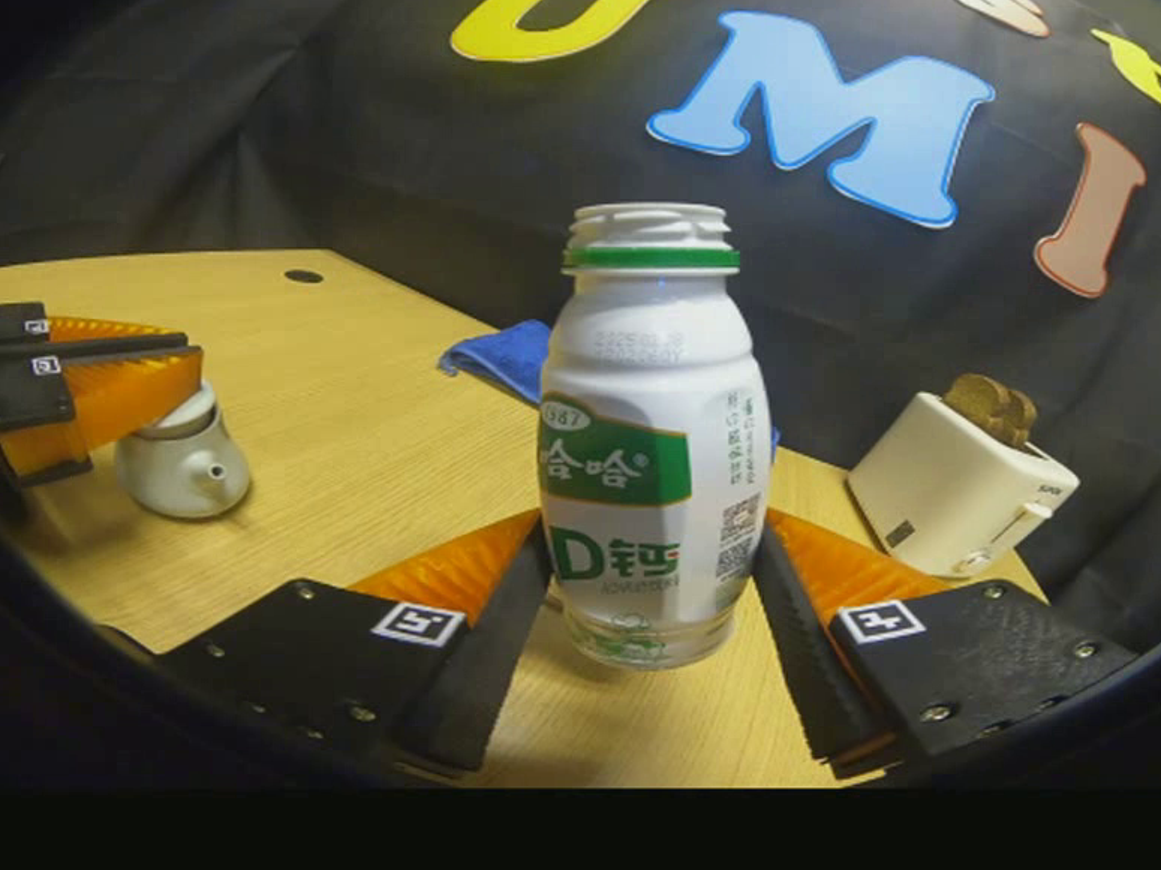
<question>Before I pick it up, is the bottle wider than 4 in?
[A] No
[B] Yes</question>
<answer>[A]</answer>
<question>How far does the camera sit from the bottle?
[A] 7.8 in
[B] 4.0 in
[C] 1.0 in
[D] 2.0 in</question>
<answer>[B]</answer>
